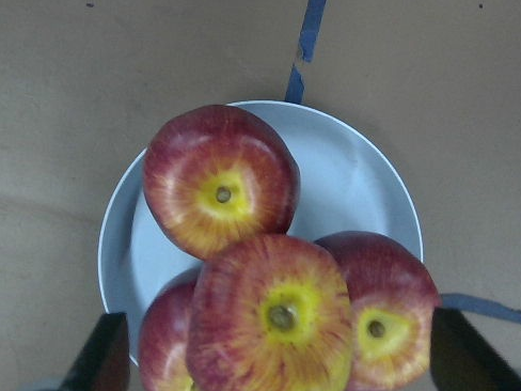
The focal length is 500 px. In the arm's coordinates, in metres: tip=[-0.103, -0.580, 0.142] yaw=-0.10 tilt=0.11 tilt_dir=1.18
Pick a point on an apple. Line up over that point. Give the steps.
Apple: pixel (270, 318)
Spot straight below the gripper: (273, 308)
Error right in the picture ~ -0.002 m
Error up in the picture ~ -0.004 m
Picture right, in the arm's axes = (cos(yaw), sin(yaw)) = (cos(-0.10), sin(-0.10)) = (0.995, -0.100)
Picture up, in the arm's axes = (-sin(yaw), cos(yaw)) = (0.100, 0.995)
Move = error right * picture right + error up * picture up = -0.002 * (0.995, -0.100) + (-0.004) * (0.100, 0.995) = (-0.002, -0.004) m
Target = tip + move = (-0.103, -0.580) + (-0.002, -0.004) = (-0.105, -0.584) m
Length of the move = sqrt((-0.002)**2 + (-0.004)**2) = 0.004 m
Lined up to begin with (within 0.02 m)? 0.004 < 0.02, so yes
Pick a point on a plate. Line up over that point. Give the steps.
Plate: pixel (356, 175)
Spot straight below the gripper: (273, 308)
Error right in the picture ~ 0.058 m
Error up in the picture ~ 0.038 m
Picture right, in the arm's axes = (cos(yaw), sin(yaw)) = (cos(-0.10), sin(-0.10)) = (0.995, -0.100)
Picture up, in the arm's axes = (-sin(yaw), cos(yaw)) = (0.100, 0.995)
Move = error right * picture right + error up * picture up = 0.058 * (0.995, -0.100) + 0.038 * (0.100, 0.995) = (0.062, 0.032) m
Target = tip + move = (-0.103, -0.580) + (0.062, 0.032) = (-0.041, -0.548) m
Length of the move = sqrt(0.062**2 + 0.032**2) = 0.070 m
Lined up to begin with (within 0.02 m)? 0.070 >= 0.02, so no
